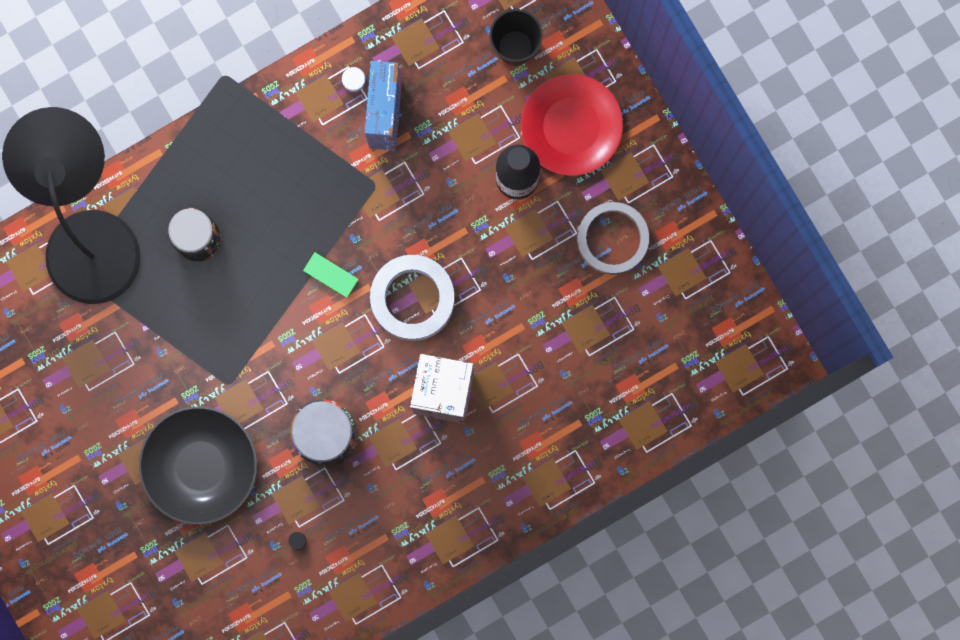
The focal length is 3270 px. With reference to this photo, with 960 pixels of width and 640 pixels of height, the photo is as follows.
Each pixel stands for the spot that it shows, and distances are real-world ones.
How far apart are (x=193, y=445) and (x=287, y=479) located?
13.8 cm

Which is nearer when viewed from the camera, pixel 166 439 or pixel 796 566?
pixel 166 439

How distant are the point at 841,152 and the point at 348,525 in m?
1.203

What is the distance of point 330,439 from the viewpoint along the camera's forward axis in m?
4.401

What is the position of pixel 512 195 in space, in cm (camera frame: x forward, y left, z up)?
(450.7, -4.5, 17.2)

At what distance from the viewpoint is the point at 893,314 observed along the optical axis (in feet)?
17.220

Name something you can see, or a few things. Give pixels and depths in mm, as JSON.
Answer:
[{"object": "block", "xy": [330, 275], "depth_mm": 4530}]

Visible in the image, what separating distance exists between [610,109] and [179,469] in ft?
2.558

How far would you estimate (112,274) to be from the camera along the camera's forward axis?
4529 millimetres

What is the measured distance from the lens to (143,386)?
4537 mm

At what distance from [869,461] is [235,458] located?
1.197m

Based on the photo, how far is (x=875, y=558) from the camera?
5.221m

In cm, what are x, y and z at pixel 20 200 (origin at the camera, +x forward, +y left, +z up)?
(526.7, 74.1, 19.3)

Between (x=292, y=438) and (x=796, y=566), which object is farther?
(x=796, y=566)

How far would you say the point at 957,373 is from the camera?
17.197 feet

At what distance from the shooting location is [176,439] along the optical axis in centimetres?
452.3

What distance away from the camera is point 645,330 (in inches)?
178.75
